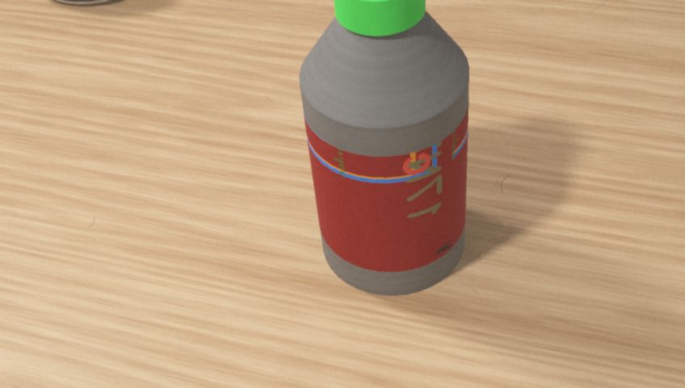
### Along the viewing direction, how far away is the surface at (457, 247)? (in inches)
14.5

### Check if the surface at (54, 100) is closer to camera than the surface at (396, 270). (Y/N)
N.

### Estimate how far from the lens the surface at (457, 60) is. (in inches)
12.4

### What's the distance from my viewpoint to the surface at (325, 157)? (in inches)
12.8

### From where this photo was taken, how far away is the surface at (319, 93)? (in inches)
12.2

### From where this photo was taken, how far away is the surface at (444, 201)? (in inches)
13.3

### what is distance between the surface at (325, 157) and the surface at (457, 60)
(in inches)
2.2

